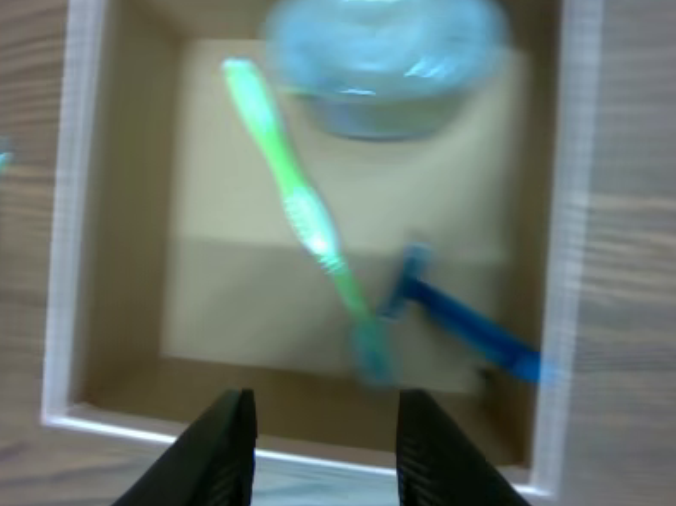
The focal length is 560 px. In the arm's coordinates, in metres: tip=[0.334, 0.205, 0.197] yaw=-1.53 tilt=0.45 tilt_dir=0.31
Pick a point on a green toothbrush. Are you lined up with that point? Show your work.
Green toothbrush: pixel (304, 206)
Where the gripper would land: (365, 287)
Offset right in the picture ≈ -0.034 m
Offset up in the picture ≈ 0.043 m
Picture right, in the arm's axes = (cos(yaw), sin(yaw)) = (cos(-1.53), sin(-1.53)) = (0.041, -0.999)
Picture up, in the arm's axes = (-sin(yaw), cos(yaw)) = (0.999, 0.041)
Move = offset right × picture right + offset up × picture up = -0.034 × (0.041, -0.999) + 0.043 × (0.999, 0.041) = (0.042, 0.036) m
Target = tip + move = (0.334, 0.205) + (0.042, 0.036) = (0.376, 0.241) m
Length of the move = √(0.042² + 0.036²) = 0.055 m
Lined up (within 0.02 m)? 0.055 ≥ 0.02, so no
